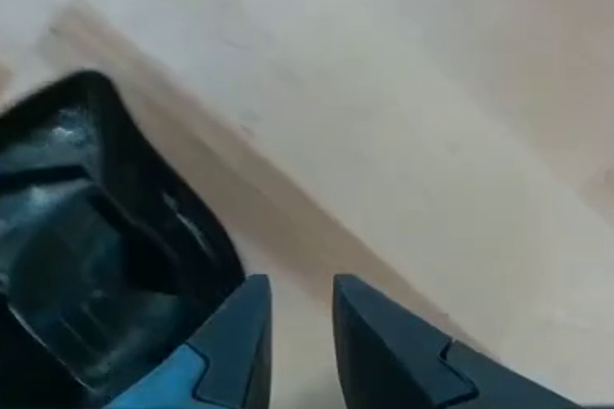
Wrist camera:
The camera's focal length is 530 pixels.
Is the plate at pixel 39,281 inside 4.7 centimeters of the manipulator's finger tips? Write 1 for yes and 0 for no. 0
